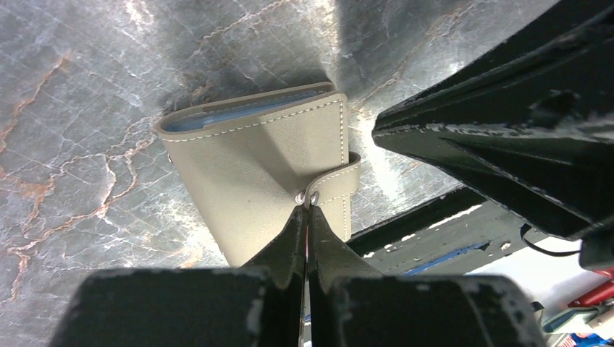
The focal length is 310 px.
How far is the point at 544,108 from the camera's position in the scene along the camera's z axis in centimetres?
6.8

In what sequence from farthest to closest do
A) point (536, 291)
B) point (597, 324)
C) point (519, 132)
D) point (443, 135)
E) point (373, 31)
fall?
1. point (597, 324)
2. point (536, 291)
3. point (373, 31)
4. point (443, 135)
5. point (519, 132)

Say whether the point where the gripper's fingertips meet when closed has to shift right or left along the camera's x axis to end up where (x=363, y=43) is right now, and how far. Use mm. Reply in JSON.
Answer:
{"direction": "right", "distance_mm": 23}

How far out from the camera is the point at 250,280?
33 mm

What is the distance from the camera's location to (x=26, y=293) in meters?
0.18

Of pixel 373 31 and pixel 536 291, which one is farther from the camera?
pixel 536 291

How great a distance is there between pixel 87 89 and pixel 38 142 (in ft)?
0.11

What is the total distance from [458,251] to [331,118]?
0.699 feet

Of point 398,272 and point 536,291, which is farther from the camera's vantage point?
point 536,291

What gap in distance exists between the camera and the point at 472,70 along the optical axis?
0.09 m

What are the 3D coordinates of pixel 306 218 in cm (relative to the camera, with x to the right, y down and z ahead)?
(-0.2, 1.8, 12.7)

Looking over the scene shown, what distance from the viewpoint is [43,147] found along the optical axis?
0.12 metres

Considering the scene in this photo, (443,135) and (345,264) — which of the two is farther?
(443,135)

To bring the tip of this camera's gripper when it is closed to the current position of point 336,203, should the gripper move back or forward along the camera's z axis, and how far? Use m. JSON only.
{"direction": "forward", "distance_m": 0.021}

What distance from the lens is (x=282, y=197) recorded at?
15.3 centimetres

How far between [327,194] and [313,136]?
36 mm

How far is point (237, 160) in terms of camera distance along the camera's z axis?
0.13 meters

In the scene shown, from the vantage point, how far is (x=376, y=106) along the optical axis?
0.15 metres

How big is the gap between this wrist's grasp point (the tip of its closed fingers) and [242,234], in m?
0.04

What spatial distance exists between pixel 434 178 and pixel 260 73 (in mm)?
135

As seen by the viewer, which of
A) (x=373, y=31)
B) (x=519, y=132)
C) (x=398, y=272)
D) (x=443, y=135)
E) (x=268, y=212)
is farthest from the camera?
(x=398, y=272)

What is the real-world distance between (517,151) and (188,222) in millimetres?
158

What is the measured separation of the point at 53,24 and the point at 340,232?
0.16 m

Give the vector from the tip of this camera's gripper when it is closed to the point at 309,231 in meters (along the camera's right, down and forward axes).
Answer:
(0.001, 0.002, -0.039)

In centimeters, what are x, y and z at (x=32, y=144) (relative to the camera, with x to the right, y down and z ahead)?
(-11.1, -1.2, 12.3)

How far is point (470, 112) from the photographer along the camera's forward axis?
0.09 metres

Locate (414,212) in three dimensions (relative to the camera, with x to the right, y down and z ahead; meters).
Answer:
(0.076, 0.028, 0.233)
